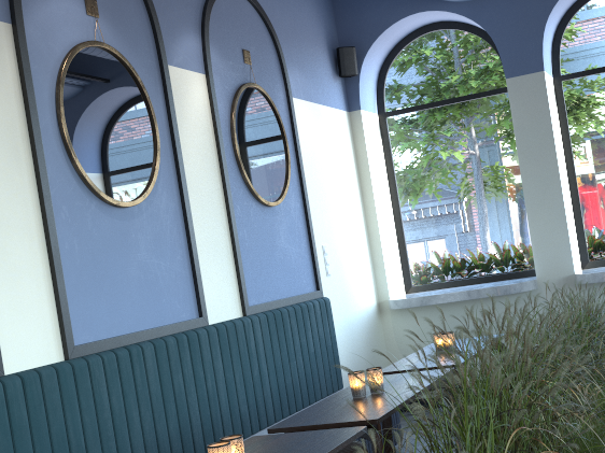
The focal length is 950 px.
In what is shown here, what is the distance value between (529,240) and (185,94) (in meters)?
3.82

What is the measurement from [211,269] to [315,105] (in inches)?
95.7

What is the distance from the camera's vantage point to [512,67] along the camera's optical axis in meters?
7.87

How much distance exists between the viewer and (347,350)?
750 cm

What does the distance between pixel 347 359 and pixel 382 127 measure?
241 cm

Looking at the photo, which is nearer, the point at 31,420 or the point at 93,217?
the point at 31,420

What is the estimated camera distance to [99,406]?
4.39m

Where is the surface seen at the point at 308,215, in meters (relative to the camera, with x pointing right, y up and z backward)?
(0.05, 0.08, -7.15)

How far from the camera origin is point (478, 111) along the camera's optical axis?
848cm

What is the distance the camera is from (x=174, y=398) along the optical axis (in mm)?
4986

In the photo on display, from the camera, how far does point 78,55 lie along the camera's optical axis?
4817 mm

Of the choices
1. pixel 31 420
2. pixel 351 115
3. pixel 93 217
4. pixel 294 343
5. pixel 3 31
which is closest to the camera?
pixel 31 420

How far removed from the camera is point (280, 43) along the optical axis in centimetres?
724

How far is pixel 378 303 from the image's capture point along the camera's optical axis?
8.35 meters

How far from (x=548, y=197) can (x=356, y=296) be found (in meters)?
1.78

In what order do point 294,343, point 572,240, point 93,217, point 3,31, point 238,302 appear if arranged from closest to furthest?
point 3,31, point 93,217, point 238,302, point 294,343, point 572,240

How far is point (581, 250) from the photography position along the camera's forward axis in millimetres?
8130

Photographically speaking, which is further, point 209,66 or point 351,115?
point 351,115

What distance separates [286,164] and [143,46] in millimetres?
1806

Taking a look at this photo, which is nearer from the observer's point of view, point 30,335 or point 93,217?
point 30,335

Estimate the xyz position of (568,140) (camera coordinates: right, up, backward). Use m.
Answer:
(2.30, 0.74, -8.16)

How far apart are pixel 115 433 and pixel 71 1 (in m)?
2.13

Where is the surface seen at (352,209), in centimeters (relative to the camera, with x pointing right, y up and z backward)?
(43, 15, -812)
